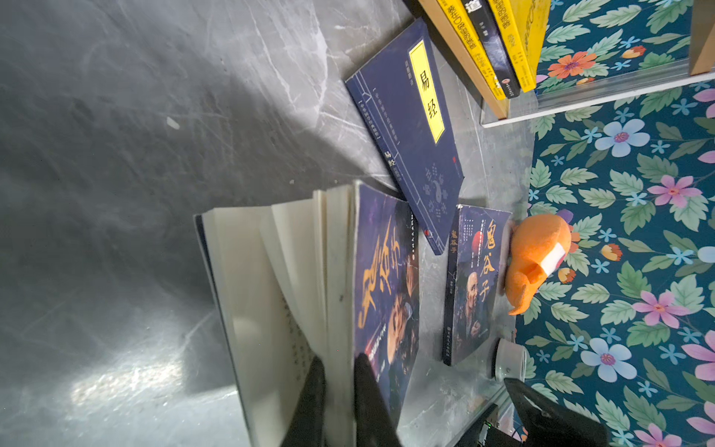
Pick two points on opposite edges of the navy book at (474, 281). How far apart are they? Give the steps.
Actual size ~ 20.9 cm
Opposite edges: (467, 355), (482, 208)
Size in the image = sqrt((482 - 467)**2 + (355 - 208)**2) = 148 px
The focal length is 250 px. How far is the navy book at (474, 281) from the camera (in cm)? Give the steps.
Distance from the camera = focal length * actual size / size in the image = 250 * 20.9 / 148 = 35.3 cm
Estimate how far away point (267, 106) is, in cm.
15.3
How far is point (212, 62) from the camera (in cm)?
13.1
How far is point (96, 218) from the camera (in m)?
0.10
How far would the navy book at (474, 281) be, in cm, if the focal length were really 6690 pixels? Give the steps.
Distance from the camera = focal length * actual size / size in the image = 6690 * 20.9 / 148 = 944.7 cm
